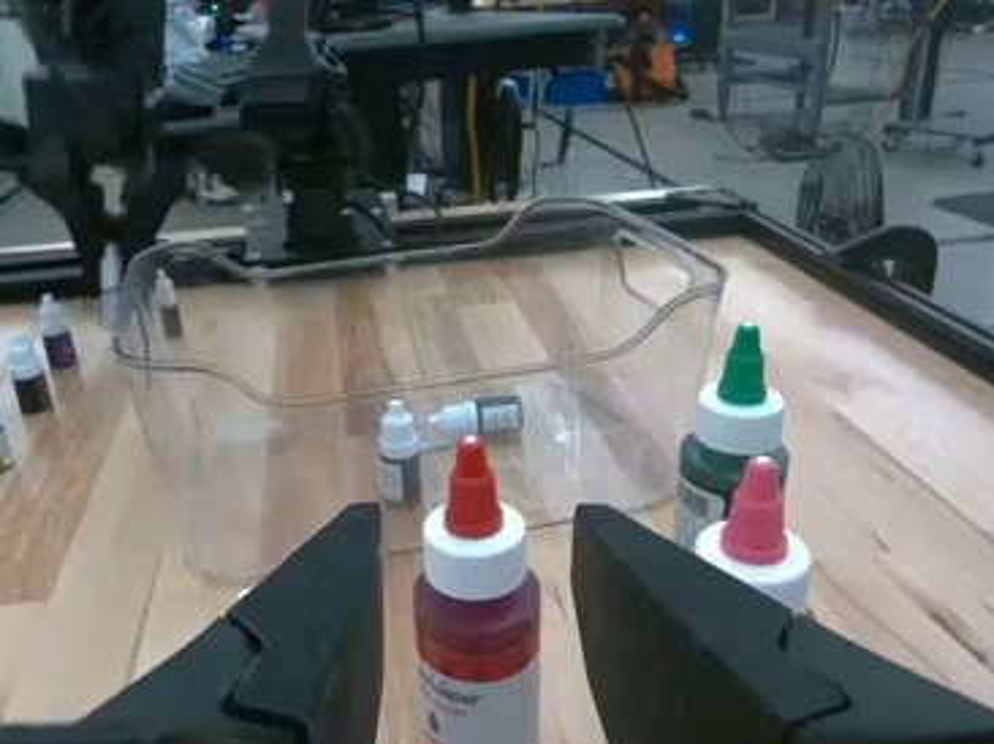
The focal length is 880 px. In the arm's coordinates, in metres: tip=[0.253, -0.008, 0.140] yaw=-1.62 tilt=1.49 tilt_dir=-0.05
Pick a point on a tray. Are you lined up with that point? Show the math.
Tray: at (433, 435)
Going straight down, the gripper lands: below the picture
Offset right in the picture ≈ 0.003 m
Offset up in the picture ≈ 0.207 m
Picture right, in the arm's axes = (cos(yaw), sin(yaw)) = (cos(-1.62), sin(-1.62)) = (-0.049, -0.999)
Picture up, in the arm's axes = (-sin(yaw), cos(yaw)) = (0.999, -0.049)
Move = offset right × picture right + offset up × picture up = 0.003 × (-0.049, -0.999) + 0.207 × (0.999, -0.049) = (0.207, -0.013) m
Target = tip + move = (0.253, -0.008) + (0.207, -0.013) = (0.460, -0.021) m
Distance to move = √(0.207² + (-0.013)²) = 0.207 m
Lined up (within 0.02 m)? 0.207 ≥ 0.02, so no
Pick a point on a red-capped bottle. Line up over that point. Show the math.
Red-capped bottle: at (473, 625)
Going straight down, the gripper lands: below the picture
Offset right in the picture ≈ 0.009 m
Offset up in the picture ≈ 0.087 m
Picture right, in the arm's axes = (cos(yaw), sin(yaw)) = (cos(-1.62), sin(-1.62)) = (-0.049, -0.999)
Picture up, in the arm's axes = (-sin(yaw), cos(yaw)) = (0.999, -0.049)
Move = offset right × picture right + offset up × picture up = 0.009 × (-0.049, -0.999) + 0.087 × (0.999, -0.049) = (0.086, -0.013) m
Target = tip + move = (0.253, -0.008) + (0.086, -0.013) = (0.339, -0.021) m
Distance to move = √(0.086² + (-0.013)²) = 0.087 m
Lined up already (within 0.02 m)? 0.087 ≥ 0.02, so no
